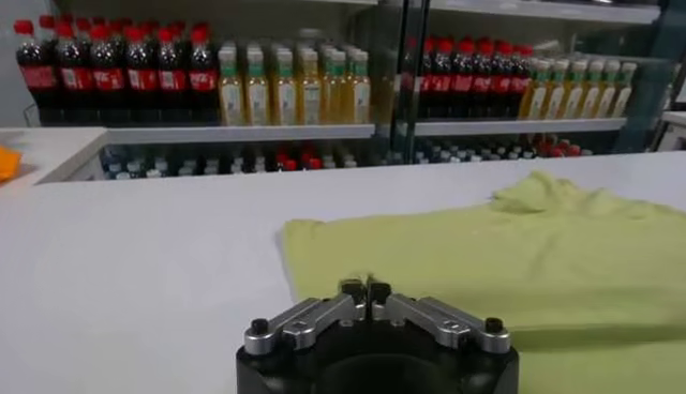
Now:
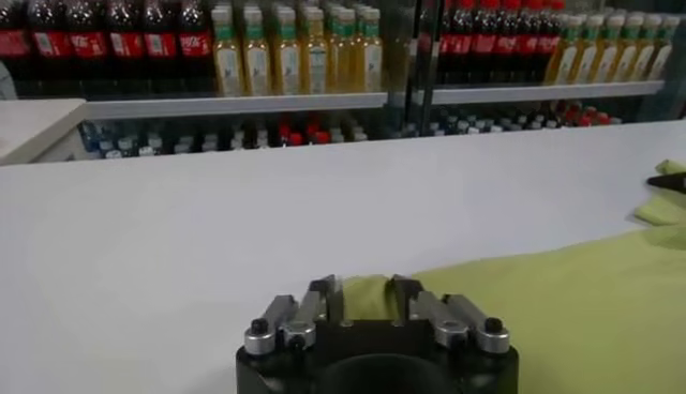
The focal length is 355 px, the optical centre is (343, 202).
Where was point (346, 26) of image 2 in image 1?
[338, 66]
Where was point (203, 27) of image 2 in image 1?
[210, 65]
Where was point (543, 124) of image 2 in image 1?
[520, 155]
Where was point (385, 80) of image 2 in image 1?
[373, 114]
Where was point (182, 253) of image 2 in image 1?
[197, 251]
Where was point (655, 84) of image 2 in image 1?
[619, 120]
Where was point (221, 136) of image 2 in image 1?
[222, 161]
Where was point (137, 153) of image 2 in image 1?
[145, 175]
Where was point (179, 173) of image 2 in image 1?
[192, 192]
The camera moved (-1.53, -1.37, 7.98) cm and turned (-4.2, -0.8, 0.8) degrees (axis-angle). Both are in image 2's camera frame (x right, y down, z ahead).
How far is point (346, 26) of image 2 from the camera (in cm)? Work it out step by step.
In image 1: (338, 66)
Lens distortion: small
With the camera's turn undone = (338, 66) rotated by (4.2, 0.8, -0.8) degrees = (341, 35)
Shift in y = 35 - 26 = 9 px, too small to triangulate
Estimated depth ≈ 87.7 cm
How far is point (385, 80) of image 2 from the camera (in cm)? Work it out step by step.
In image 1: (373, 114)
Lens distortion: small
With the camera's turn undone = (373, 114) rotated by (4.2, 0.8, -0.8) degrees = (377, 85)
Shift in x = 377 - 385 = -8 px, too small to triangulate
Estimated depth ≈ 95.0 cm
